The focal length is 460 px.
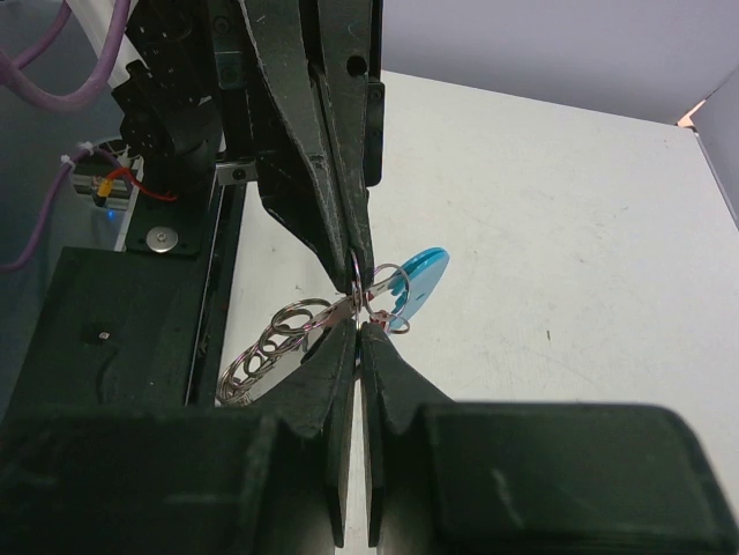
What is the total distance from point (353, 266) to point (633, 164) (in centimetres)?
67.5

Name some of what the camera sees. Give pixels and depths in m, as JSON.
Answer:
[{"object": "blue tag", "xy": [420, 278], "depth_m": 0.201}, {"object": "thin silver key", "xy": [342, 309], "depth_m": 0.168}]

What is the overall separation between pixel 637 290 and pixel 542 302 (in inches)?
5.58

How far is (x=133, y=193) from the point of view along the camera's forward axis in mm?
471

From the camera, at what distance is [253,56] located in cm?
17.3

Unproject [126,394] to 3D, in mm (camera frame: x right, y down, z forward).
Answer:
(-205, 101, 384)

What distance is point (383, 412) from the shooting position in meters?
0.076

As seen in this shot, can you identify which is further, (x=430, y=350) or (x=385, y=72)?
(x=385, y=72)

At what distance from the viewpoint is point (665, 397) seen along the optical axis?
49.8 centimetres

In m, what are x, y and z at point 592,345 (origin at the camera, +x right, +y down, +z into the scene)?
(0.255, 0.078, 0.510)

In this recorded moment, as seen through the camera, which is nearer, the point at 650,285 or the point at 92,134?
the point at 92,134

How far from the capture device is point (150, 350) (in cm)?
40.5

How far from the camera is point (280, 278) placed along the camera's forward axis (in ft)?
1.536

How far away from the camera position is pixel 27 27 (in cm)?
55.2

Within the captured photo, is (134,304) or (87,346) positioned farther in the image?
(134,304)

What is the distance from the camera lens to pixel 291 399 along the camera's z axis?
0.083m

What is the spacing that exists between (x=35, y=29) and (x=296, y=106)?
600mm

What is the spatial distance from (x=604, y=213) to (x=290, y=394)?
637mm
